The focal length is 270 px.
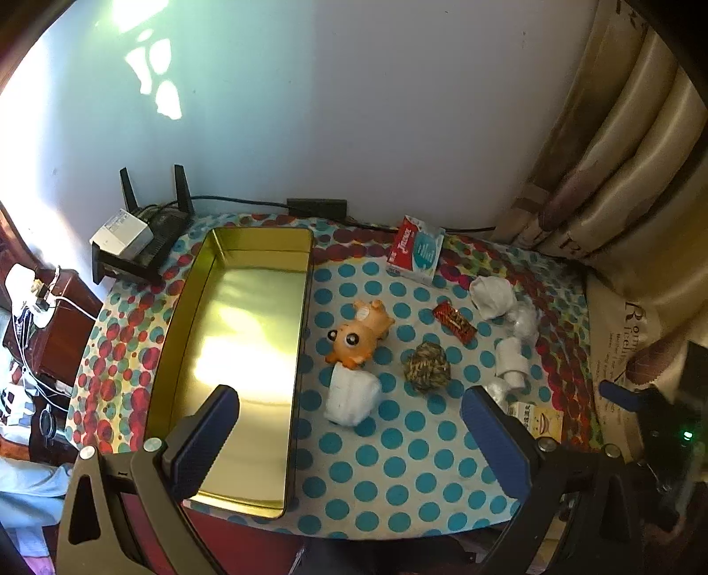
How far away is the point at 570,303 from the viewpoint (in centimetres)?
38.1

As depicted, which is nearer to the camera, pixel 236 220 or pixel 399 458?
pixel 399 458

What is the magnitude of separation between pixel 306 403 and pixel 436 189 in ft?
1.172

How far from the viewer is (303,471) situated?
0.785 ft

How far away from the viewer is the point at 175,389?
0.864 ft

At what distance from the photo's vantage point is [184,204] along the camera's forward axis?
373 millimetres

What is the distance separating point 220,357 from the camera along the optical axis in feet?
0.964

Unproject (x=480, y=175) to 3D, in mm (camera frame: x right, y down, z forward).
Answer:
(202, -200, 348)

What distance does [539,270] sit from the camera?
41.7 centimetres

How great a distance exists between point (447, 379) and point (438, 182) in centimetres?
29.1

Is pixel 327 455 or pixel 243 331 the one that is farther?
pixel 243 331

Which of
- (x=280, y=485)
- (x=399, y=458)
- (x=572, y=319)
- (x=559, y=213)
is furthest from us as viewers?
(x=572, y=319)

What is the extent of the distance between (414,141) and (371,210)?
5.57 inches

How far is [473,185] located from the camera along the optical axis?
36.7cm

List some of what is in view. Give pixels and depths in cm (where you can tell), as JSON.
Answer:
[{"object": "white adapter box", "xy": [122, 235], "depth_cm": 30.5}, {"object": "orange toy animal", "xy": [359, 332], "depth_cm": 27.7}, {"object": "gold tin", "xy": [239, 367], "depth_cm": 29.0}, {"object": "dark wooden cabinet", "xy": [58, 327]}, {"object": "black router", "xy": [169, 227], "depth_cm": 36.3}, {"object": "plain painted wall", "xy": [354, 111], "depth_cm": 28.9}]

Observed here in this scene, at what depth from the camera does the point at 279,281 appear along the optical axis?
0.357m

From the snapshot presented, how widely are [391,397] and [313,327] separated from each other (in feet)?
0.407

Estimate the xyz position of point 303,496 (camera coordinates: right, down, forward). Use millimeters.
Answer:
(-47, 195, 224)
